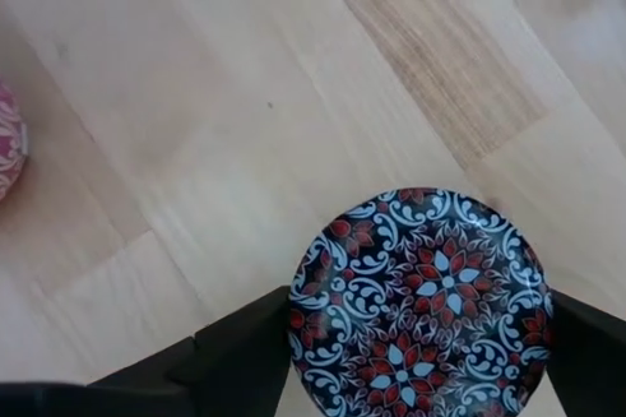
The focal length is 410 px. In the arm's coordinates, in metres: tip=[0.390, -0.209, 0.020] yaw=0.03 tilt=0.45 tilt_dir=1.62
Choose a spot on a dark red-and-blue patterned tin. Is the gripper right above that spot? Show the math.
Dark red-and-blue patterned tin: at (418, 338)
Going straight down, the gripper lands at: (414, 305)
Error right in the image ≈ 0.000 m
Error up in the image ≈ -0.006 m
Image right, in the arm's axes = (cos(yaw), sin(yaw)) = (cos(0.03), sin(0.03)) = (1.000, 0.030)
Image up, in the arm's axes = (-sin(yaw), cos(yaw)) = (-0.030, 1.000)
Move = error right × image right + error up × image up = 0.000 × (1.000, 0.030) + (-0.006) × (-0.030, 1.000) = (0.000, -0.006) m
Goal = tip + move = (0.390, -0.209) + (0.000, -0.006) = (0.390, -0.215) m
Distance to move = √(0.000² + (-0.006)²) = 0.006 m
Lined up (within 0.02 m)? 0.006 < 0.02, so yes
